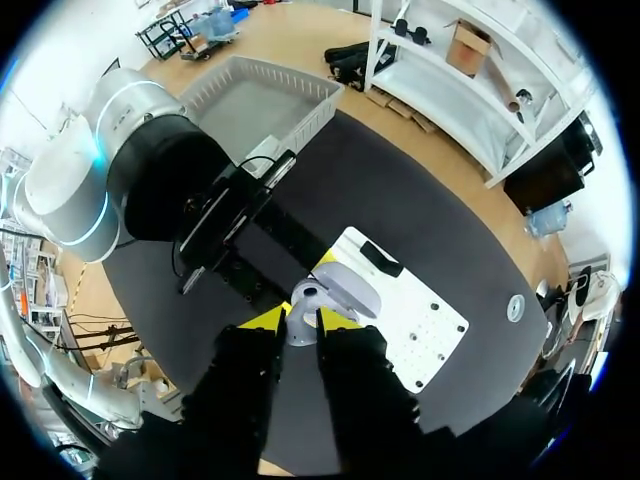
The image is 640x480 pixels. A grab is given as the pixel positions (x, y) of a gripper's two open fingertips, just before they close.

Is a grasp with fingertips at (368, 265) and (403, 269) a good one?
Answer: No

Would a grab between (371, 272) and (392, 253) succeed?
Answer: Yes

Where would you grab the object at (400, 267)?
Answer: [[370, 272], [385, 249]]

